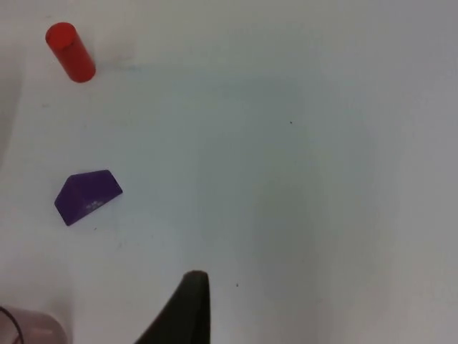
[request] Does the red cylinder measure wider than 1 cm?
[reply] yes
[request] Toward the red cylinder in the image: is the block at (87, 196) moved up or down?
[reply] up
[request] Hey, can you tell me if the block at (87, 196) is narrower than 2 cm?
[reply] no
